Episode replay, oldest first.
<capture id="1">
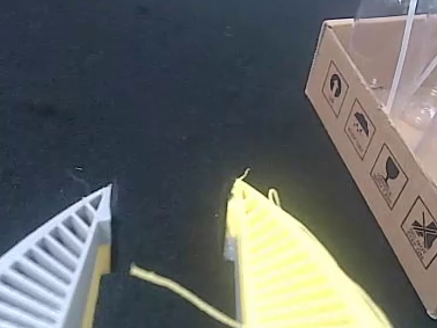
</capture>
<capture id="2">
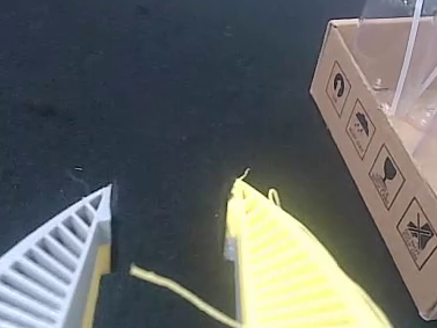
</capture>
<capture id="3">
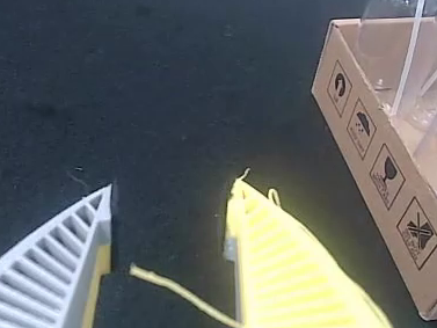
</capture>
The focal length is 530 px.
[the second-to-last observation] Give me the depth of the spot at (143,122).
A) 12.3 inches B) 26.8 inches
A

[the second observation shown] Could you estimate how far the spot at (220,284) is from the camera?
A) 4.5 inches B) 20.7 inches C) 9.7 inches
C

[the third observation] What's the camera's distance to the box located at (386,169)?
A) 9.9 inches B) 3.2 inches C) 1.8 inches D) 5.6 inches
A

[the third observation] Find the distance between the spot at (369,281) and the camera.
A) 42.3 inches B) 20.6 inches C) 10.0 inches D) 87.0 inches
C

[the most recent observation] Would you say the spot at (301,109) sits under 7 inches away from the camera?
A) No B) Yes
A

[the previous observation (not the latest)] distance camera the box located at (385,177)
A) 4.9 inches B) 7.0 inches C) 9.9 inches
C

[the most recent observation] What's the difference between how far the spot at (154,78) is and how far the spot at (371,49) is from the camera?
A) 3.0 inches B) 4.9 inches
A

